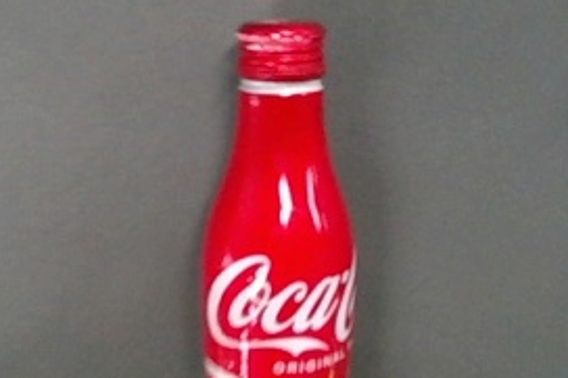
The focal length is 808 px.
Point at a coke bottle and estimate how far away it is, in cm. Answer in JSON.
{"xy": [276, 327], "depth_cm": 25.0}
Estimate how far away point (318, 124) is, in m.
0.253
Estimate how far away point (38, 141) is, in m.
0.288
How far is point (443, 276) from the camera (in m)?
0.302
